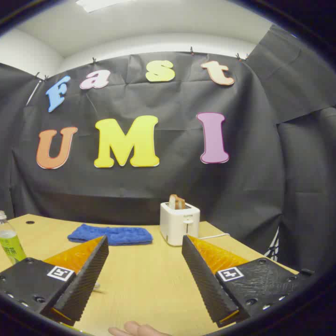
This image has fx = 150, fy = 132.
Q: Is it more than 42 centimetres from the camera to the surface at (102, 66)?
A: yes
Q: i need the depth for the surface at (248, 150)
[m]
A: It's 0.697 metres away.
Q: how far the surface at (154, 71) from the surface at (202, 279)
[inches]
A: Looks like 45.9 inches.
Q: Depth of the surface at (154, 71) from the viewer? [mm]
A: It's about 854 millimetres away.
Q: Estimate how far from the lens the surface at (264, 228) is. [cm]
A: Roughly 62.4 centimetres.
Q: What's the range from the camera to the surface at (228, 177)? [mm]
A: Depth: 713 millimetres.
